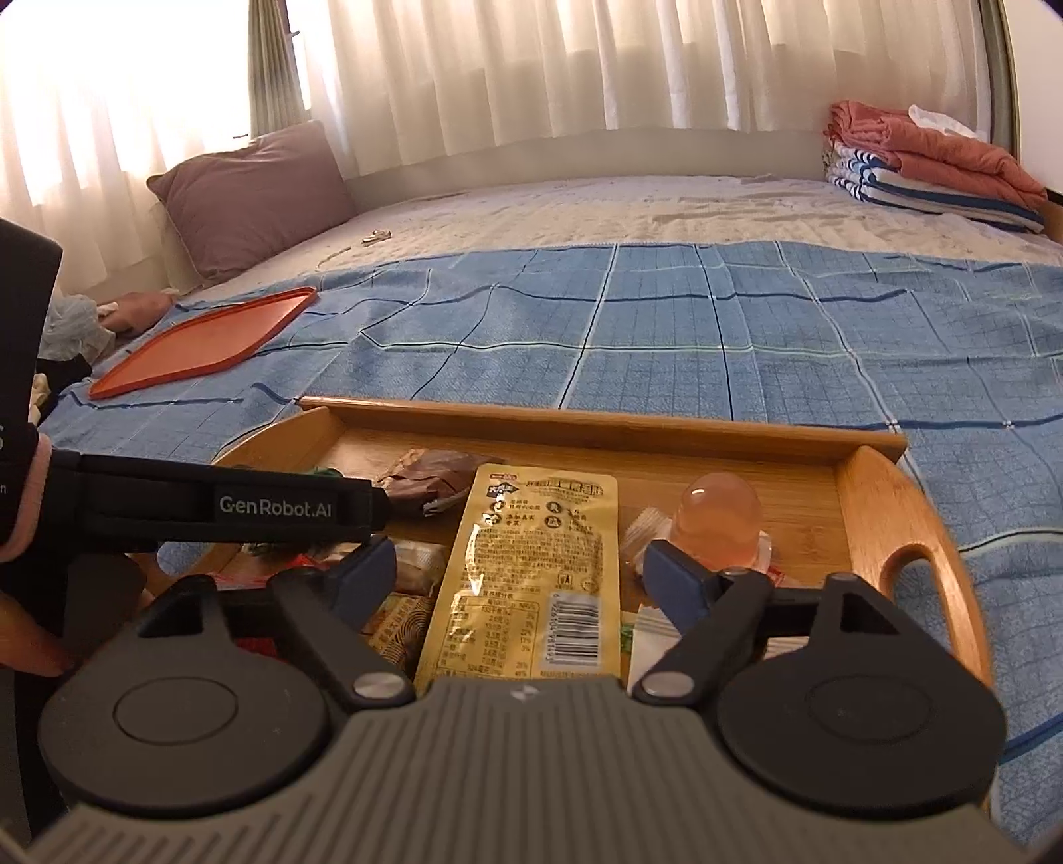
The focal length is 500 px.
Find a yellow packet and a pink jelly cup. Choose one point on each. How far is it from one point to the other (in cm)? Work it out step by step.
Yellow packet: pixel (533, 571), depth ~ 17.3 cm
Pink jelly cup: pixel (721, 516), depth ~ 16.2 cm
Difference in the image plane ~ 6.9 cm
Depth difference = 17.3 - 16.2 = 1.1 cm
Straight-line distance = sqrt(difference in the image plane**2 + depth difference**2) = sqrt(6.9**2 + 1.1**2) = 7.0 cm
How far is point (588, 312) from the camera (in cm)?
43.2
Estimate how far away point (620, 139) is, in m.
1.202
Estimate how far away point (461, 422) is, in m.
0.277
